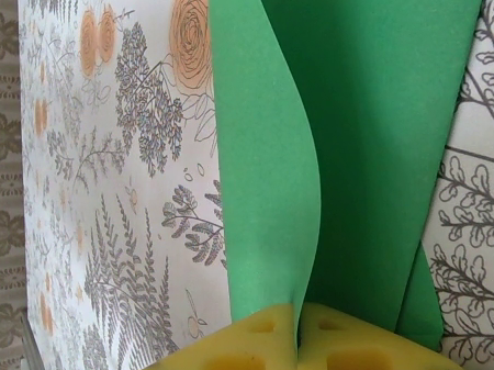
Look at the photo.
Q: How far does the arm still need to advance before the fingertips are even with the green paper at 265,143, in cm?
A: Approx. 1.9 centimeters
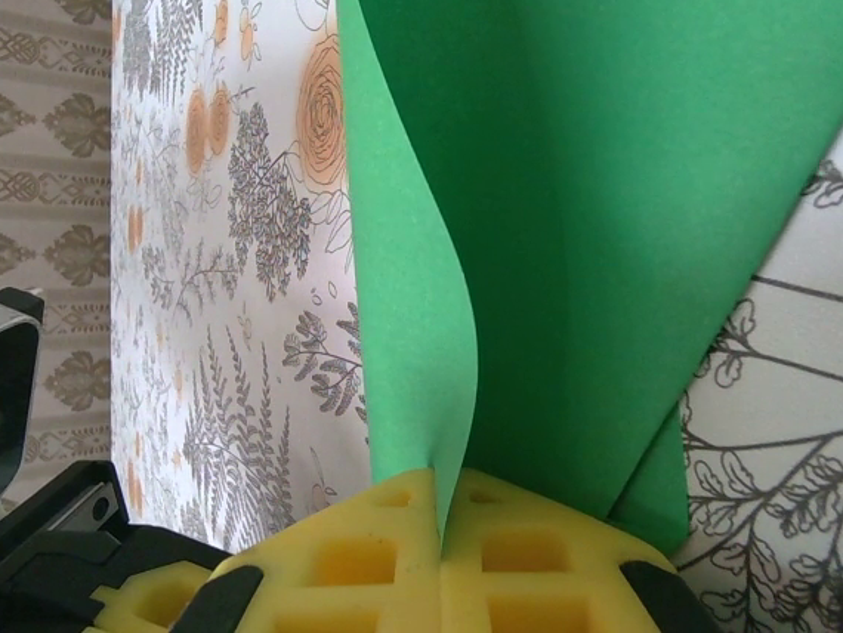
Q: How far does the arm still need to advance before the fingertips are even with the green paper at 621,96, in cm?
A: Approx. 0.5 centimeters
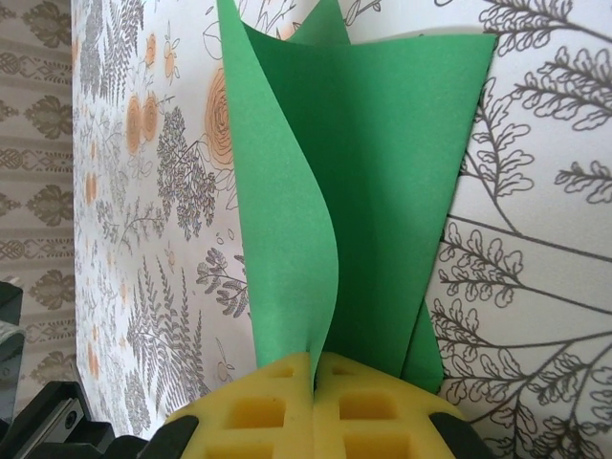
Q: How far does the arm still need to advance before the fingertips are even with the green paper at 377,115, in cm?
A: Approx. 1.3 centimeters
